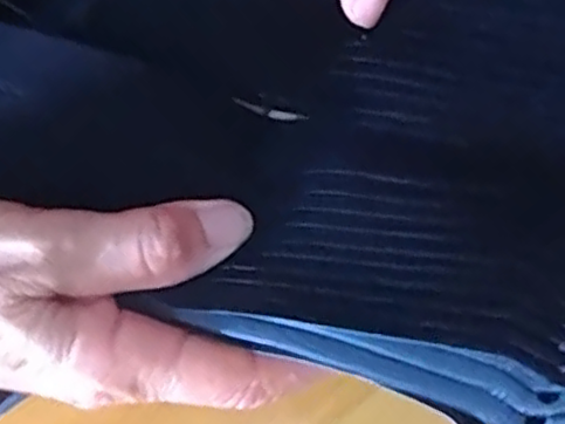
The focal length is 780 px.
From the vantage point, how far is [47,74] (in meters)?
0.23

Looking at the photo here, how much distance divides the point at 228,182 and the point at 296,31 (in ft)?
0.17

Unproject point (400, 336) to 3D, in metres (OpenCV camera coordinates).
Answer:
(0.029, 0.031, 0.196)

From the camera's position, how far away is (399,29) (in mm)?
239

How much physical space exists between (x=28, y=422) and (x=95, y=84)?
0.13m

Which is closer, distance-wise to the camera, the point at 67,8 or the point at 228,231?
the point at 228,231

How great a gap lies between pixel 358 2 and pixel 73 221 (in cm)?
10.9

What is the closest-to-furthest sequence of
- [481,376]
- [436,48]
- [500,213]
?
[481,376], [500,213], [436,48]

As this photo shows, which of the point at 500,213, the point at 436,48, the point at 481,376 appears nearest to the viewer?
the point at 481,376

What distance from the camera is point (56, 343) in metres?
0.20

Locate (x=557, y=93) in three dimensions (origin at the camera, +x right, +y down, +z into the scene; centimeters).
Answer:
(7.7, -3.3, 22.5)

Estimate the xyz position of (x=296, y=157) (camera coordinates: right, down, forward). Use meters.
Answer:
(0.004, -0.016, 0.233)

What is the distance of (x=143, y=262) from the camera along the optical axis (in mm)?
208

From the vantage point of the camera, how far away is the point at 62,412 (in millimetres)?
286

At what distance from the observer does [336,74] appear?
23.8cm

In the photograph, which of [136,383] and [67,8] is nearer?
[136,383]

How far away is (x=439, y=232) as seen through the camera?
0.21m

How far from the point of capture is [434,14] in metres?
0.24

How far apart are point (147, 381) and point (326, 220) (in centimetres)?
6.6

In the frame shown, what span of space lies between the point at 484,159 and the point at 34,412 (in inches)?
7.21

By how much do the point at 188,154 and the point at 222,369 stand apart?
65 mm

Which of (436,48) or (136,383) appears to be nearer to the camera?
(136,383)

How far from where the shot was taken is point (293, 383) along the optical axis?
22.3 centimetres
